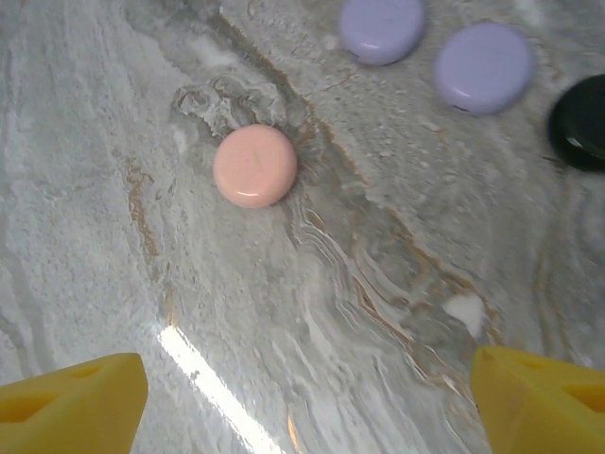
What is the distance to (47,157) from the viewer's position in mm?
264

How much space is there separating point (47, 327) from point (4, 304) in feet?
0.13

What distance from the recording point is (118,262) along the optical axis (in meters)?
0.24

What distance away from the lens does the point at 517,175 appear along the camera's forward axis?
0.20 meters

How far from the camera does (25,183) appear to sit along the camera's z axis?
264 millimetres

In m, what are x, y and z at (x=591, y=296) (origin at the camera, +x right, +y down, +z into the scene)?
(0.142, 0.034, 0.180)

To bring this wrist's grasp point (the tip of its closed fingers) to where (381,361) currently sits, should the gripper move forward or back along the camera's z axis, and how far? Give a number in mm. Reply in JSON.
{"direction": "forward", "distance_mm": 101}

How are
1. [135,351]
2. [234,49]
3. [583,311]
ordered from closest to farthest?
[583,311] → [135,351] → [234,49]

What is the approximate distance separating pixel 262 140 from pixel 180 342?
12.9 centimetres

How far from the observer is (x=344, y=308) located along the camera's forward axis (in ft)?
0.67

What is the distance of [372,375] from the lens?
19.4cm

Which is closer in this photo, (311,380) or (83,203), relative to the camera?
(311,380)

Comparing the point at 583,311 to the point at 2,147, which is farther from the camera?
the point at 2,147

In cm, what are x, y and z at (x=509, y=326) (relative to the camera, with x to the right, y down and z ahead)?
(10.4, 5.0, 18.5)

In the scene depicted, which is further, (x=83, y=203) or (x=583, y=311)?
(x=83, y=203)

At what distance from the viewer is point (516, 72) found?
187mm

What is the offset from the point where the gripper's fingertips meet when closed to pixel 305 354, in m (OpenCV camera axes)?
(0.000, 0.035, 0.110)

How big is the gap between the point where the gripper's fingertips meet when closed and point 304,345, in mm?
115

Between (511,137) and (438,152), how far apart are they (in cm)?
3.9

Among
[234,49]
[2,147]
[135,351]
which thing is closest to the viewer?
[135,351]

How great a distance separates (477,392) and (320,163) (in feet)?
0.51

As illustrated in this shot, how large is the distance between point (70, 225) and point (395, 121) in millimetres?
224

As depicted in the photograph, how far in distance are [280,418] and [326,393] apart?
0.03 metres

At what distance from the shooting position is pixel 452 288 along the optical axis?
7.62 inches

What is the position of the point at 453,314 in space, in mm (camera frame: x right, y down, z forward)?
(78, 45, 191)

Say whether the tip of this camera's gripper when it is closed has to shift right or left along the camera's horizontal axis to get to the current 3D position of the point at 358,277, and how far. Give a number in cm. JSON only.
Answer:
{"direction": "right", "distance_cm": 2.9}

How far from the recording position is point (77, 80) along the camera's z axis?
0.27 m
